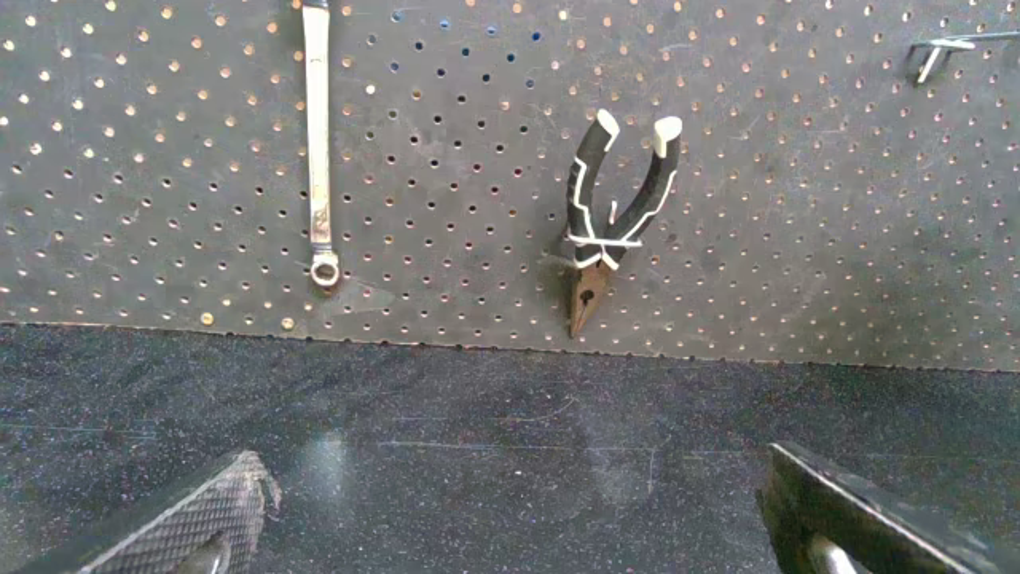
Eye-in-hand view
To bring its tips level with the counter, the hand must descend 150 mm.
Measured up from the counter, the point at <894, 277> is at 80 mm.
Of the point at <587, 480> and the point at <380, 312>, the point at <587, 480> is lower.
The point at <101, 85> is 154 mm above the counter.
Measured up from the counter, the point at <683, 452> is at 0 mm.
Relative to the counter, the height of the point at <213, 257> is 57 mm.
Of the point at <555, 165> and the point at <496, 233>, the point at <496, 233> is lower.
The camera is 230 mm above the counter.
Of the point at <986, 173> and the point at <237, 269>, the point at <986, 173> is higher.
